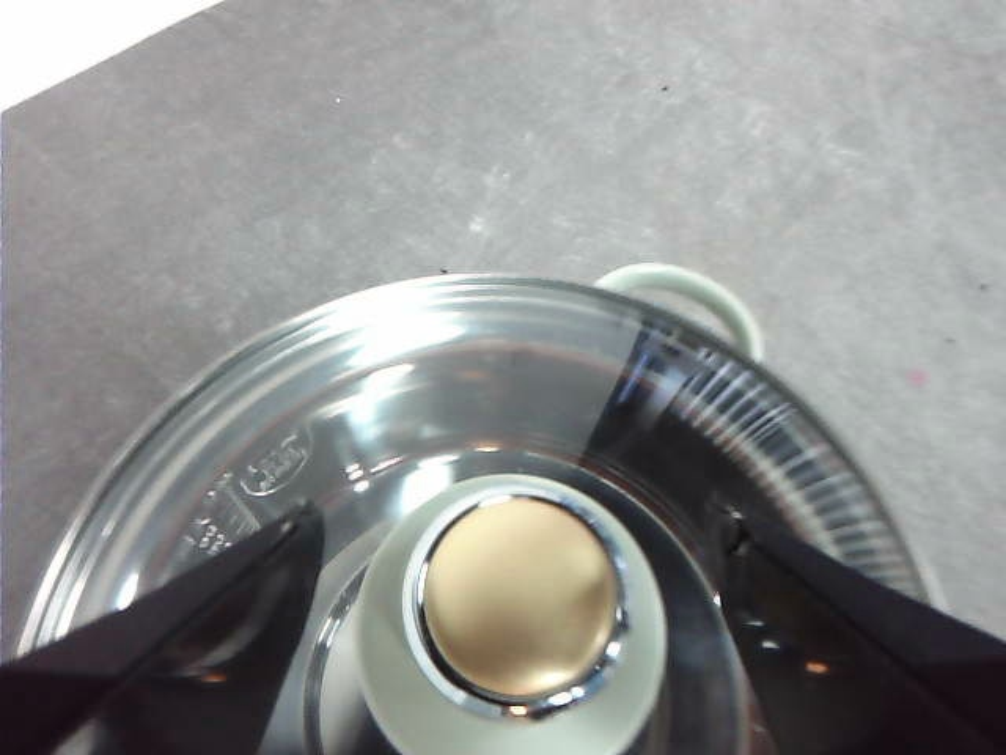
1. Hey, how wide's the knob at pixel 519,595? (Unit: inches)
About 1.5 in.
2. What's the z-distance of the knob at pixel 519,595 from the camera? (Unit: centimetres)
About 13.9 cm.
